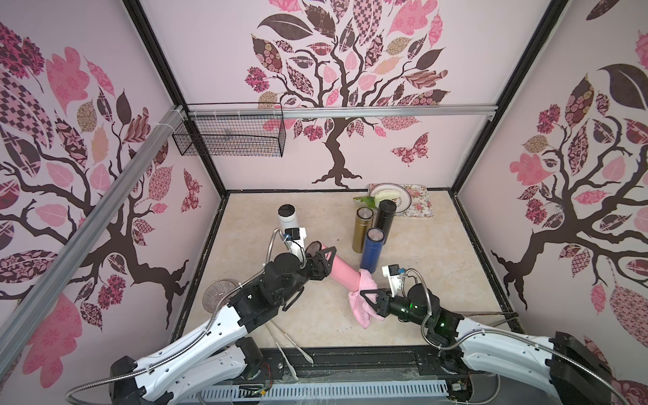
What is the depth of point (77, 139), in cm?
54.9
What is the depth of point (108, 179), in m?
0.629
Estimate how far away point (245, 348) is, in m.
0.653
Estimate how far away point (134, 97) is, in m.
0.679
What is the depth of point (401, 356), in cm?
77.7
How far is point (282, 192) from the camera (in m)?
1.262
